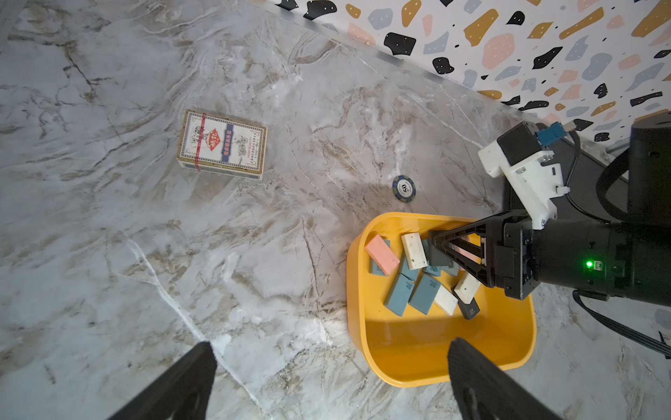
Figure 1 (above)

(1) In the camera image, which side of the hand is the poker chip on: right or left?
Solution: Right
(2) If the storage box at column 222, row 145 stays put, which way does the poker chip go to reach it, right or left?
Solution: Left
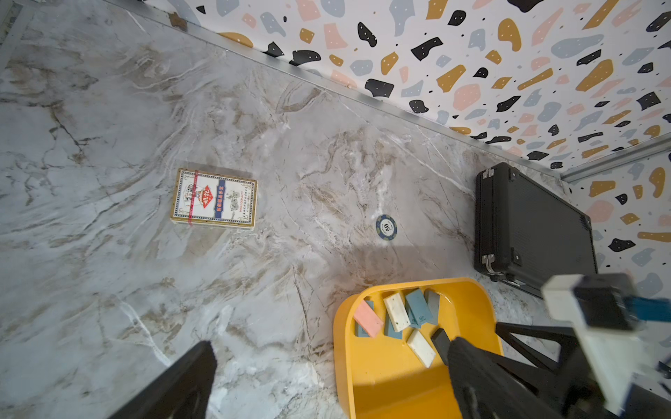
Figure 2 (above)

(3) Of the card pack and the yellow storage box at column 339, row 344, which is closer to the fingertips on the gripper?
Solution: The yellow storage box
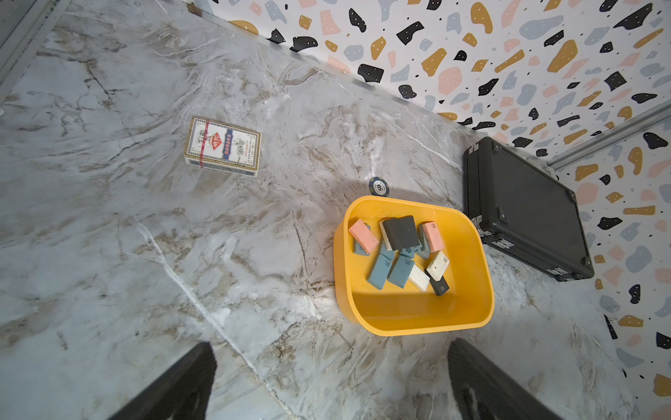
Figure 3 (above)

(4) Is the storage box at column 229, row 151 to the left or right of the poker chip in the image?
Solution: Left
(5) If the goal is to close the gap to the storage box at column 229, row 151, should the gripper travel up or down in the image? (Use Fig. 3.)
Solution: Up
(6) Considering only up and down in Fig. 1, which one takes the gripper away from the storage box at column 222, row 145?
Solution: Down
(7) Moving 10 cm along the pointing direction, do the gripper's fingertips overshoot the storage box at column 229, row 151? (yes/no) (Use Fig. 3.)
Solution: No
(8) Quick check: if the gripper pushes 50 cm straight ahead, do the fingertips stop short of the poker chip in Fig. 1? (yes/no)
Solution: No
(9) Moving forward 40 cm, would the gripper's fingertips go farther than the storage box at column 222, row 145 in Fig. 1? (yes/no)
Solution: Yes
